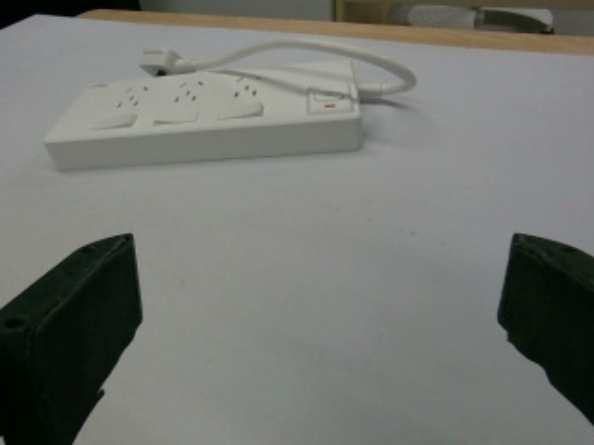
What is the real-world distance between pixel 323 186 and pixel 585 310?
0.175 meters

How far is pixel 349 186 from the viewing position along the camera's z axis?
237 millimetres

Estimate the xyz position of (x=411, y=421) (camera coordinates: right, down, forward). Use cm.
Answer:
(4.0, 7.0, 14.2)

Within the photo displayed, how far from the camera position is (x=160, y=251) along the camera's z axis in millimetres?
213

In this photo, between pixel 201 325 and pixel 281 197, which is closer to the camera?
pixel 201 325

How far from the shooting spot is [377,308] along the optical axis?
17.6cm

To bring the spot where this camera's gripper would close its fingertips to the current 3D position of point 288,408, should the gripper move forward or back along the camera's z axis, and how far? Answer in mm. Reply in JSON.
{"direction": "forward", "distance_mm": 36}

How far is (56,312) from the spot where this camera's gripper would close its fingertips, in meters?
0.066

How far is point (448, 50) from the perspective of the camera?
0.358 meters

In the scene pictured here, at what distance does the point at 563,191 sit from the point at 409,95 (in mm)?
134

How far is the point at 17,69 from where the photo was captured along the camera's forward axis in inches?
17.22

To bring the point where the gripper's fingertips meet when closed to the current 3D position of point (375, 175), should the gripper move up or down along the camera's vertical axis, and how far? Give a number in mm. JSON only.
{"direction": "up", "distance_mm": 35}

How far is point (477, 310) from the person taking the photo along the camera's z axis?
17.1 centimetres

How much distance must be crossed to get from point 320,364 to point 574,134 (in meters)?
0.217

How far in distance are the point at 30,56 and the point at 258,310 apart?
18.65 inches

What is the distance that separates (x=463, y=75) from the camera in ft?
1.058

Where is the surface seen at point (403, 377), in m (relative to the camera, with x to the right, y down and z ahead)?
(0.040, 0.059, 0.154)

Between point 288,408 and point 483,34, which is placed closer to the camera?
point 288,408

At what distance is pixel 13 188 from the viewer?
270mm

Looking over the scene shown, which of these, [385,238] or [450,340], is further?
[385,238]

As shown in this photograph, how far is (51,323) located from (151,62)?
0.313 meters

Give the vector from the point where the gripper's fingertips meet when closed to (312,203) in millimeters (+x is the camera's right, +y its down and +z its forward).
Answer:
(4, -18, 117)

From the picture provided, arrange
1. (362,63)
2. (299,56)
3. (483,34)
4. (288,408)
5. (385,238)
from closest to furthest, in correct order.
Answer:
(288,408), (385,238), (362,63), (299,56), (483,34)

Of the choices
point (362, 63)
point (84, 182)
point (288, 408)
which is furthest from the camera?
point (362, 63)

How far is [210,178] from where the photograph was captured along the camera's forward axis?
0.255 metres

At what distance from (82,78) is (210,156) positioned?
0.229 m

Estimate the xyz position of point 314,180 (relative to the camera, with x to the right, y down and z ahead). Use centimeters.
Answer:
(1.0, -2.5, 24.4)
